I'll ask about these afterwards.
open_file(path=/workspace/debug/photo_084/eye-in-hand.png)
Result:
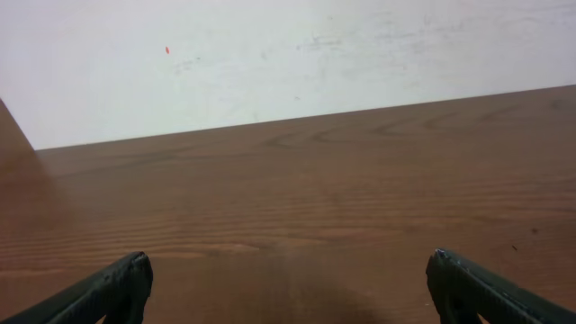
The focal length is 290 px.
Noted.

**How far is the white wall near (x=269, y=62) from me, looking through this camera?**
roughly 22.3 in

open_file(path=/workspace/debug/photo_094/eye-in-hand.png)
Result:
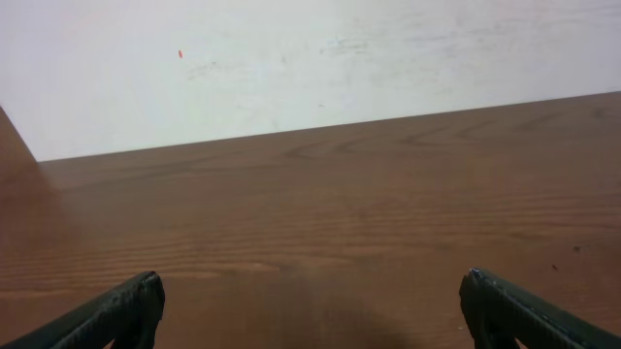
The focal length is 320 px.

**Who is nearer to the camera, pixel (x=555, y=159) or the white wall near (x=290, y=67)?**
pixel (x=555, y=159)

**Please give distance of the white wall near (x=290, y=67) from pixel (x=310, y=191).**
roughly 10.0 in

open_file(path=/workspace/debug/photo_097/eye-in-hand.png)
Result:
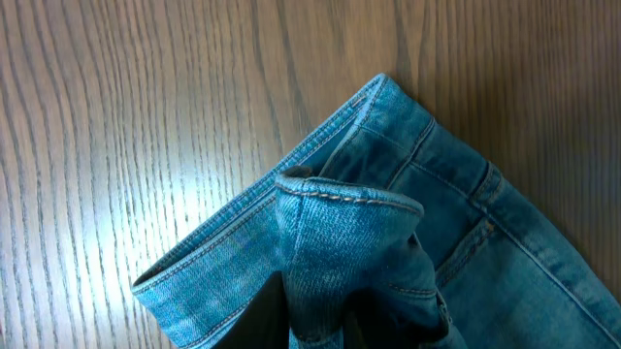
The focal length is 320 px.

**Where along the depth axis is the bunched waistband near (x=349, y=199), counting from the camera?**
roughly 2.9 in

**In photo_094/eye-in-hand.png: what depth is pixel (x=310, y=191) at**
roughly 17.2 in

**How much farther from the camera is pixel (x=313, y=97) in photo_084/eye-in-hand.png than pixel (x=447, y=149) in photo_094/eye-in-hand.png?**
4.4 in

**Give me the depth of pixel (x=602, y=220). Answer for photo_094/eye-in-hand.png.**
roughly 12.9 in

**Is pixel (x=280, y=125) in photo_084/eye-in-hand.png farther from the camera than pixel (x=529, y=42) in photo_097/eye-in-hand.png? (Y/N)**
Y

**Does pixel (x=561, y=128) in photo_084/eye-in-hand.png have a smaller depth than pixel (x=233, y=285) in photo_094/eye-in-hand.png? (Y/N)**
N

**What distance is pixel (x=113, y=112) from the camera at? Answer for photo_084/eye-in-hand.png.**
roughly 23.9 in

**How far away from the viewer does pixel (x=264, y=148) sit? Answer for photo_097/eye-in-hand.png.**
roughly 7.5 in

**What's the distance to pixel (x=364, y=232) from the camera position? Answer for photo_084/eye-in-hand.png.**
roughly 12.8 in

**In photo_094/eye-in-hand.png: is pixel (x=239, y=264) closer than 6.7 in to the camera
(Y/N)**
N

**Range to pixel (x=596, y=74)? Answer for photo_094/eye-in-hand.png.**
roughly 23.0 in

